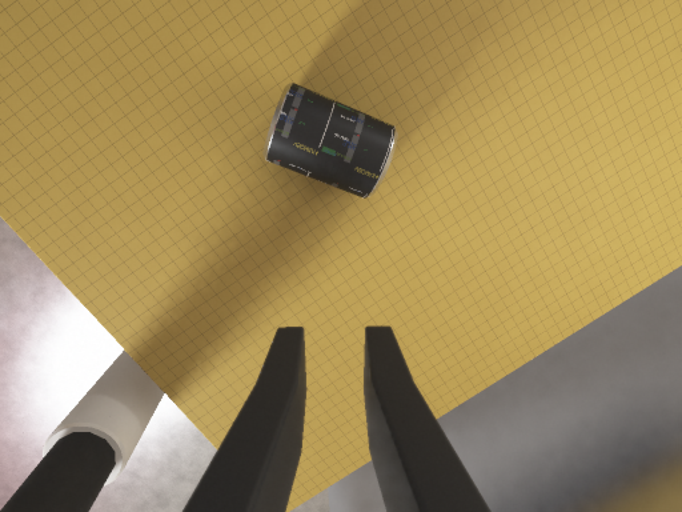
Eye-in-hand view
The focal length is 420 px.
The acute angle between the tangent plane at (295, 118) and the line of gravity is 79°.
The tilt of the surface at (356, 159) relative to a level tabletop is 9°.
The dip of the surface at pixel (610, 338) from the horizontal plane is 90°.
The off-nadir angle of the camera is 16°.
